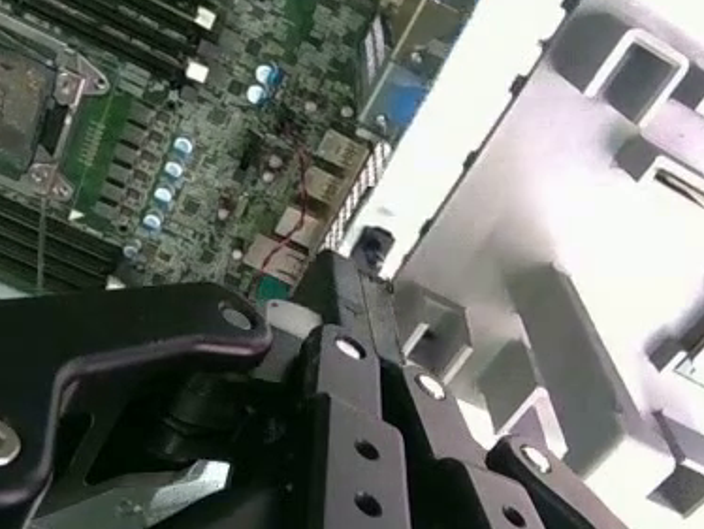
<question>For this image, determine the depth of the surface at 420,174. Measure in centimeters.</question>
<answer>Roughly 19.4 cm</answer>
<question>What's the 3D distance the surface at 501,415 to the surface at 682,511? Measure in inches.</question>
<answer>Roughly 4.8 in</answer>
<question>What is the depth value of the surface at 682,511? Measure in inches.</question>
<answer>Roughly 16.3 in</answer>
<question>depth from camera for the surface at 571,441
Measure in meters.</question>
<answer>Roughly 0.290 m</answer>
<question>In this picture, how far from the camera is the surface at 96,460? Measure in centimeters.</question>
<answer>Roughly 10.2 cm</answer>
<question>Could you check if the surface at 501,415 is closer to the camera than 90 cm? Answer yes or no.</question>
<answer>Yes</answer>
